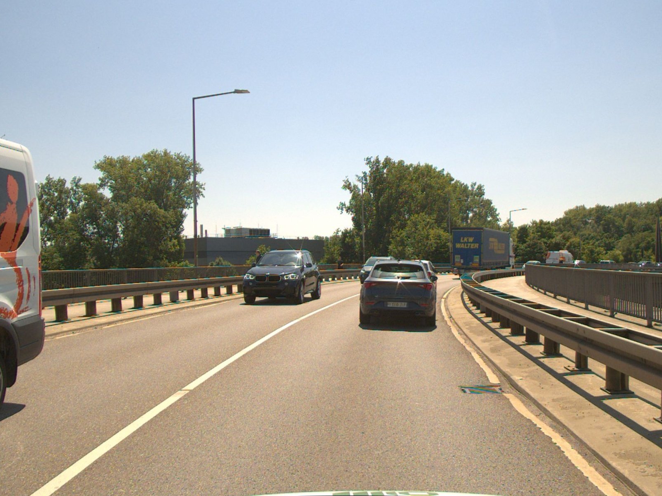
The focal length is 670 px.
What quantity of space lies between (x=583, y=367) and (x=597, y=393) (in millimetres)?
1293

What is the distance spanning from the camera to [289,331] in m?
13.6

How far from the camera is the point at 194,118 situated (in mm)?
30760

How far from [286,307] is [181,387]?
13135 mm

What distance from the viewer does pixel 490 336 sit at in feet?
40.6

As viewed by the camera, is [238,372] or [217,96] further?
[217,96]

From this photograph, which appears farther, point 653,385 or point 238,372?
point 238,372

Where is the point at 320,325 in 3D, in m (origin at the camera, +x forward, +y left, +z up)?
(15.18, 0.24, -1.68)

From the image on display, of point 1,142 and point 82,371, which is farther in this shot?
point 82,371

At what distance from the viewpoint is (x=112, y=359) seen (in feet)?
31.8

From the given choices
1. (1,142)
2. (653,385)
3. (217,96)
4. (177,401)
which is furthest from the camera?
(217,96)

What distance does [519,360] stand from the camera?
9.35m

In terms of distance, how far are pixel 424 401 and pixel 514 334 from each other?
5.45 meters

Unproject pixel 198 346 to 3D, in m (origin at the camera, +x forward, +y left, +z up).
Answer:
(11.31, 2.22, -1.58)

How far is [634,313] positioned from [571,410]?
840 cm

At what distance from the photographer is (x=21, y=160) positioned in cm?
642

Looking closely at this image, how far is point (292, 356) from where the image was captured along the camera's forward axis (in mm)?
10480

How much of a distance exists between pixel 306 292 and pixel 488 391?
1555 centimetres

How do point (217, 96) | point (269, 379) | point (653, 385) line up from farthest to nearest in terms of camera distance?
point (217, 96)
point (269, 379)
point (653, 385)

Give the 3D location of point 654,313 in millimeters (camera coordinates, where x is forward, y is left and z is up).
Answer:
(12592, -6180, -1202)

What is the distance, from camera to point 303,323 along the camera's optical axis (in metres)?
15.6

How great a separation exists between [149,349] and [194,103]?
21601 millimetres

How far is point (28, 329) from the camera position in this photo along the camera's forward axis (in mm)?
6704
